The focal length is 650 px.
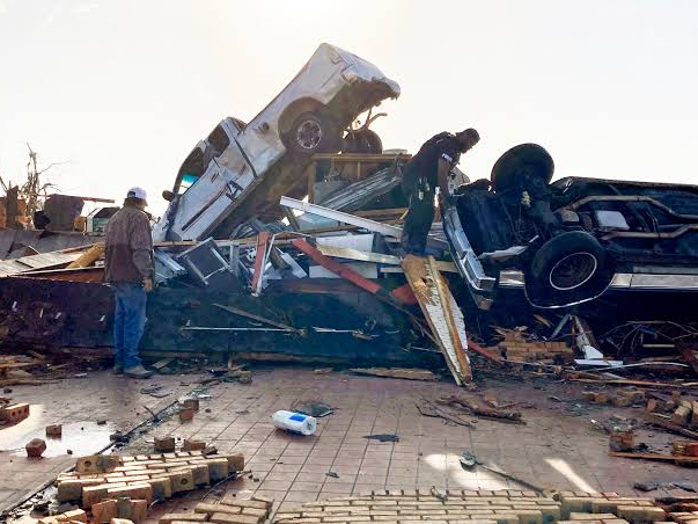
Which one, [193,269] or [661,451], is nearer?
[661,451]

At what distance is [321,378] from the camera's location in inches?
298

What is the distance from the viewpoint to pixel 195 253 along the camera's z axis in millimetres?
9505

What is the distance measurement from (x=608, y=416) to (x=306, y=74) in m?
8.37

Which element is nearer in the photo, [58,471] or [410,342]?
[58,471]

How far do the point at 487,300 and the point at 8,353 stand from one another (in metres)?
6.19

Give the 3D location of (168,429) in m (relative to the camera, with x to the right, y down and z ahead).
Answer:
(-1.49, 1.38, 5.38)

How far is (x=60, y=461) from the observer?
177 inches

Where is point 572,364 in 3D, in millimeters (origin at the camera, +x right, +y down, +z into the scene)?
(2886, 1323, 8338)

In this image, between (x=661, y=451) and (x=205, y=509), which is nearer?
(x=205, y=509)

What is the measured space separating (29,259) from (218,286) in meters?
4.06

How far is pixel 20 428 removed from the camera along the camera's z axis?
209 inches

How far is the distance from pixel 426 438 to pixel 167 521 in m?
2.44

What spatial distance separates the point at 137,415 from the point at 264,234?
400cm

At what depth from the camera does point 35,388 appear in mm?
6860

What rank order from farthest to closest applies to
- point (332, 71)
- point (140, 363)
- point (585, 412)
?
point (332, 71) → point (140, 363) → point (585, 412)

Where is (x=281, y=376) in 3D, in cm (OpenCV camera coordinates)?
(-79, 134, 766)

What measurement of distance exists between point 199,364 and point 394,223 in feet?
14.4

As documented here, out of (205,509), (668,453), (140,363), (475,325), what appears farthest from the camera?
(475,325)

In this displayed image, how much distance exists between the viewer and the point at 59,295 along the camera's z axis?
8.50 meters

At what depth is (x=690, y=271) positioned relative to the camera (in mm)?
8278

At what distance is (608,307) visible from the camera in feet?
30.4

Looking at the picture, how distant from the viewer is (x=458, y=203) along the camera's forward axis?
909 cm
